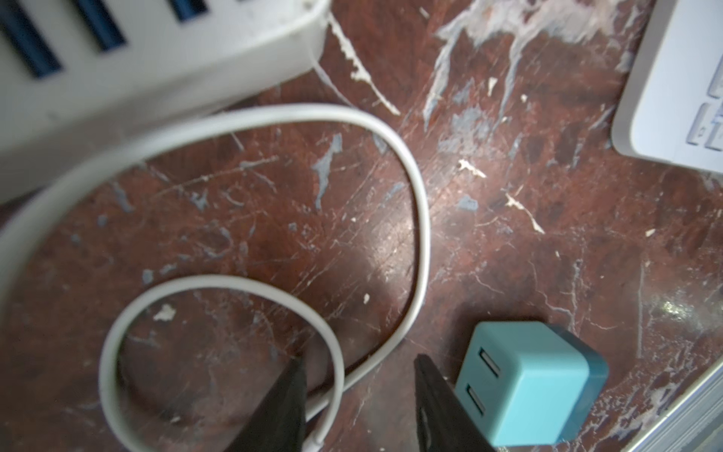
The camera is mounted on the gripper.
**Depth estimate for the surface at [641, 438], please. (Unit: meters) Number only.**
0.180

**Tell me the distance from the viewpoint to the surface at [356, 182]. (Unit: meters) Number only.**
0.081

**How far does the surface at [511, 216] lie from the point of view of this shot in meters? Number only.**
0.099

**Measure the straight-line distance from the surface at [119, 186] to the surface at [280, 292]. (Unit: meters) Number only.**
0.052

